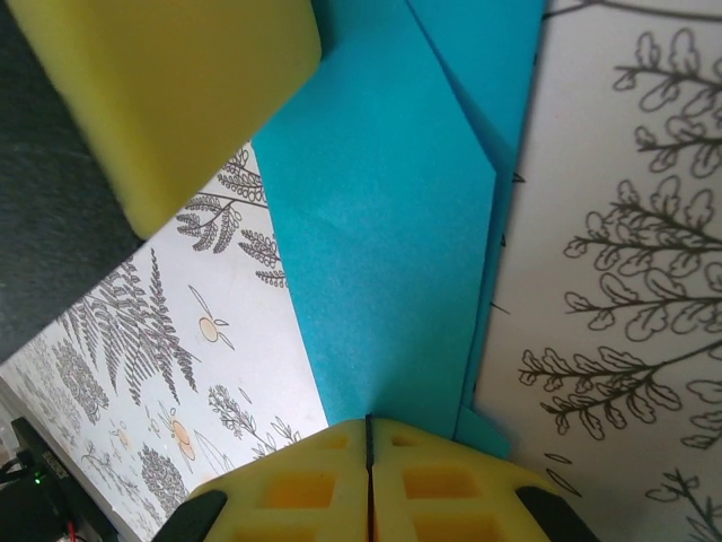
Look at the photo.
- In this image, how far are the gripper's fingertips from the teal paper at (x=379, y=175)?
- 5.6 centimeters.
